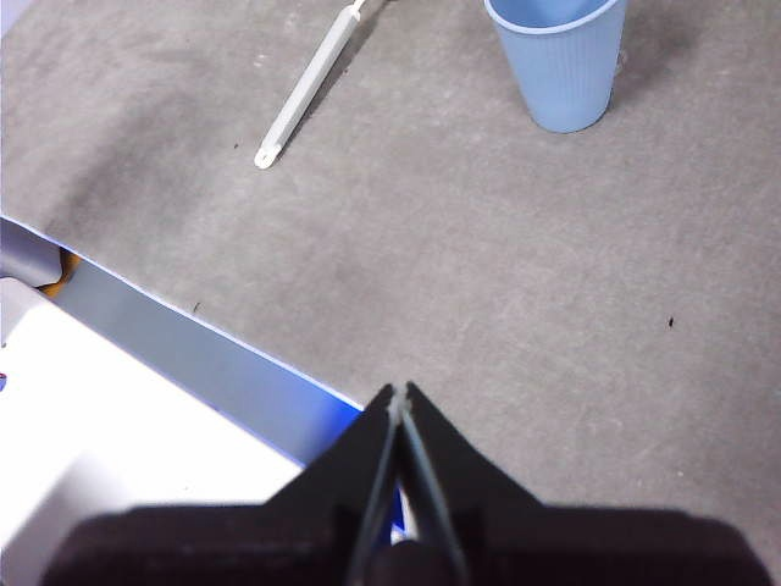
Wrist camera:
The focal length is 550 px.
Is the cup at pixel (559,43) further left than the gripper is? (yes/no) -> No
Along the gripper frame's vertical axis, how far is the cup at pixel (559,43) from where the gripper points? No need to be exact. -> 9cm up
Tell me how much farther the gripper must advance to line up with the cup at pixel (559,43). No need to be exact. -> ~22cm
